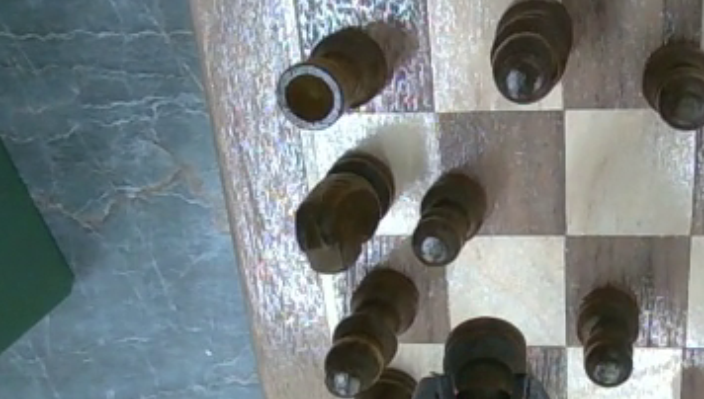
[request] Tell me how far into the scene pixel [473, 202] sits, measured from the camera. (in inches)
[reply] 7.8 in, roughly.
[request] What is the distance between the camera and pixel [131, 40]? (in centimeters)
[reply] 24.1 cm, roughly.
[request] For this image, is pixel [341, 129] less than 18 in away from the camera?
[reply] yes
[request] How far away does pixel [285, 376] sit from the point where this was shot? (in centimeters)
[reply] Roughly 23.7 cm.
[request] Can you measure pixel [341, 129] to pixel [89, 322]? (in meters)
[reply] About 0.119 m, straight-line.
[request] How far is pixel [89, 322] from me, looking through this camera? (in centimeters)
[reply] It's about 27.8 cm away.
